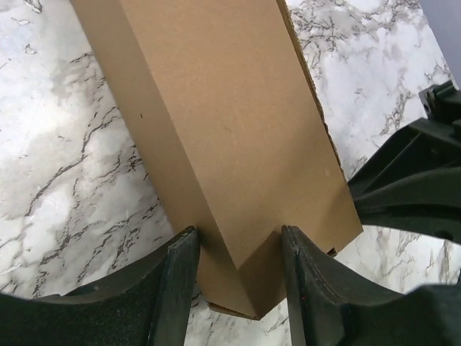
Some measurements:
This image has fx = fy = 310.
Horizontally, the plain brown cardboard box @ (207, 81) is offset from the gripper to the left.
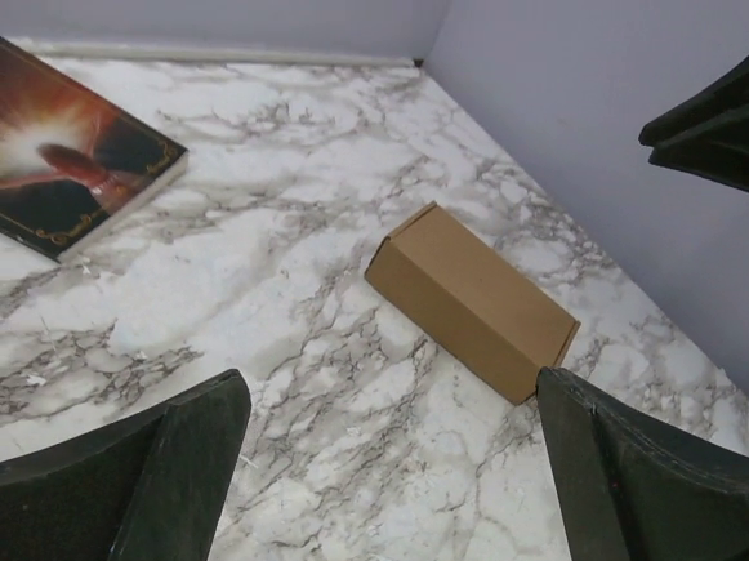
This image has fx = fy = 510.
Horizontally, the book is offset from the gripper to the left.
